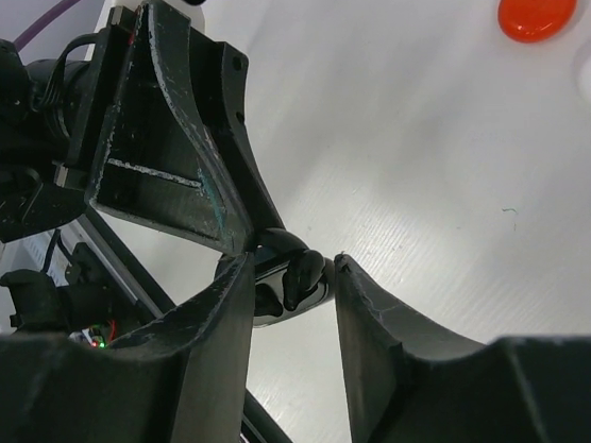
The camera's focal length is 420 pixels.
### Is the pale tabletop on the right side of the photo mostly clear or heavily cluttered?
The pale tabletop is mostly clear.

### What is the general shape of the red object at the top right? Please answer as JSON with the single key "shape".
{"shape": "round"}

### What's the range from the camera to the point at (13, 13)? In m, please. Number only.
0.569

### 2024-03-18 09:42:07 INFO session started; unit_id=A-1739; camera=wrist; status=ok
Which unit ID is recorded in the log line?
A-1739

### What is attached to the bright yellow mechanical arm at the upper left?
The arm is black, not yellow.

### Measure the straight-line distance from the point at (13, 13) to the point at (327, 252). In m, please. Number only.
0.556

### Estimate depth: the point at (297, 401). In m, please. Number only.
0.421

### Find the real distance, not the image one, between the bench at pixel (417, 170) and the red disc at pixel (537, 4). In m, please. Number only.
0.144

